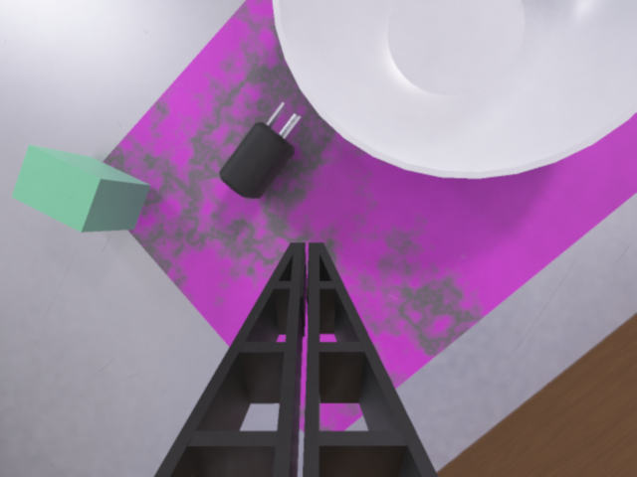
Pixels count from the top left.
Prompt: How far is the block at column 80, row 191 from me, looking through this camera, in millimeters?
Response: 232mm from the camera.

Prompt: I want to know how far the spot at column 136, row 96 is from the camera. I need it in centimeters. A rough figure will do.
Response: About 28cm.

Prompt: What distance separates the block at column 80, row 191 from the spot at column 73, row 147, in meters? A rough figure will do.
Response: About 0.08m, straight-line.

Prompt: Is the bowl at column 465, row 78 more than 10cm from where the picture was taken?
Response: yes

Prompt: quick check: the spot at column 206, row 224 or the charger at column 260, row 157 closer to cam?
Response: Looks like the charger at column 260, row 157.

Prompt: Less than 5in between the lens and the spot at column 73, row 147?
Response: no

